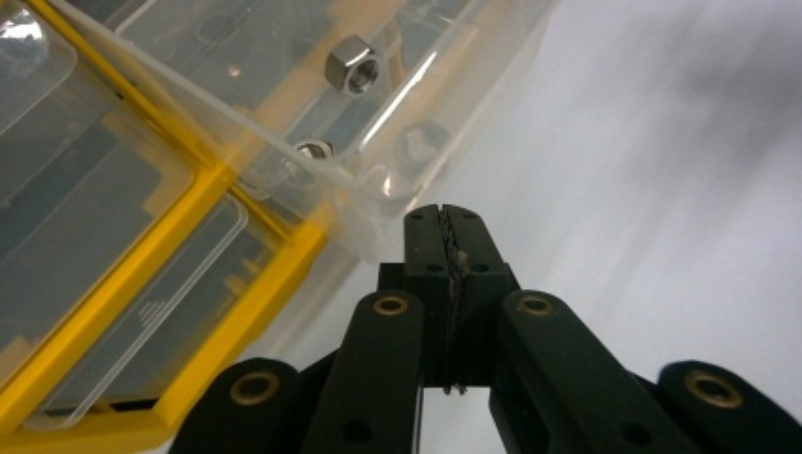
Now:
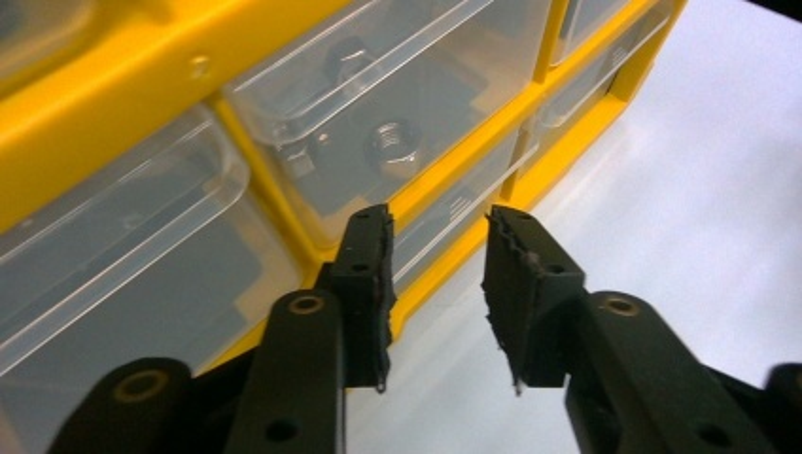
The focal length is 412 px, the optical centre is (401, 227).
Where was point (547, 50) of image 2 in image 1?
out of view
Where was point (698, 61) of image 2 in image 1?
out of view
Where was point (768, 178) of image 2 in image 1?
[639, 54]
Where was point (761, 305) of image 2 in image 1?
[632, 163]
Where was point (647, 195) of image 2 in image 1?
[535, 86]
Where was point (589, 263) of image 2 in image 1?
[487, 154]
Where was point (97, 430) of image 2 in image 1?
on the gripper
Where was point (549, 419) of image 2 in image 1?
hidden
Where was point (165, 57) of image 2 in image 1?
out of view
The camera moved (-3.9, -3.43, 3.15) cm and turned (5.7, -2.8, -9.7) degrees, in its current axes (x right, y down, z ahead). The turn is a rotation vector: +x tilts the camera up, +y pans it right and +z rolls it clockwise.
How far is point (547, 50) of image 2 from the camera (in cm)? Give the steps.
Same point in image 1: out of view, so can't triangulate
Depth ≈ 16.4 cm
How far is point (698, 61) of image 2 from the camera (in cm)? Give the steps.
Same point in image 1: out of view, so can't triangulate
Depth ≈ 33.5 cm
